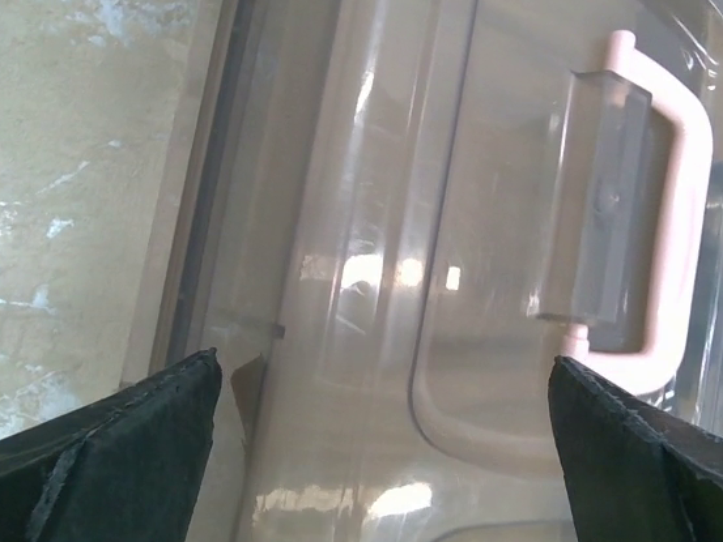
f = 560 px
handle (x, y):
677,214
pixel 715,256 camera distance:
0.199 m
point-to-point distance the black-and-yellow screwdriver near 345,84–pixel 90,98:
not in this picture
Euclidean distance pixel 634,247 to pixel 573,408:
0.090 m
